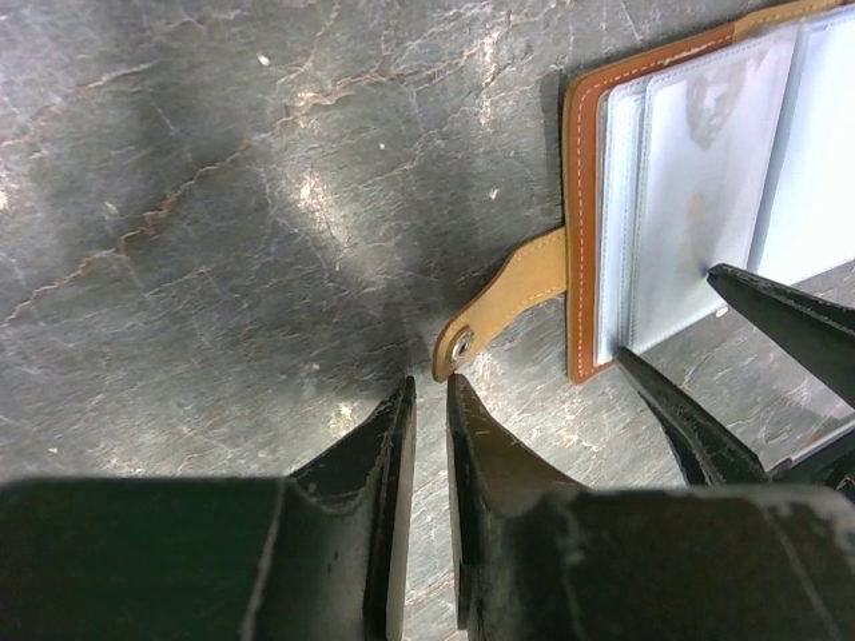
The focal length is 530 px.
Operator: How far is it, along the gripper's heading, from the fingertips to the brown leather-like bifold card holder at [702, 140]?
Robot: 0.056 m
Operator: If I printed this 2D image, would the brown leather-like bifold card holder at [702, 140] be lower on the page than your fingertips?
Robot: no
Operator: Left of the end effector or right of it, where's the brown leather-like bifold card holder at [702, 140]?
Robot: right
